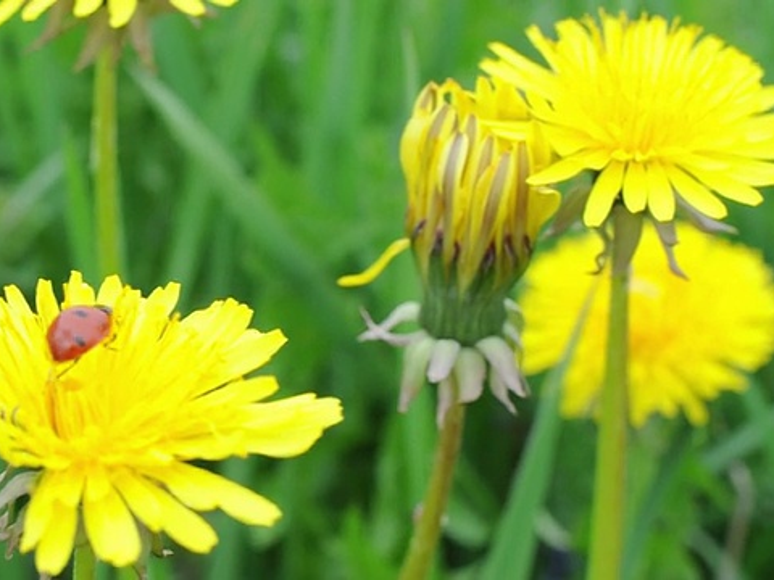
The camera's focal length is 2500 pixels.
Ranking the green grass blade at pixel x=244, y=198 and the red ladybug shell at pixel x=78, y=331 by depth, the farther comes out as the green grass blade.
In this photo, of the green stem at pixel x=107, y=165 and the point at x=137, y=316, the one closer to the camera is the point at x=137, y=316.
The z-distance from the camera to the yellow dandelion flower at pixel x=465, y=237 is 9.7 in.
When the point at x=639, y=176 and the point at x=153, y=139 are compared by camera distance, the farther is the point at x=153, y=139.
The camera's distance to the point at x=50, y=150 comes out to 14.4 in.
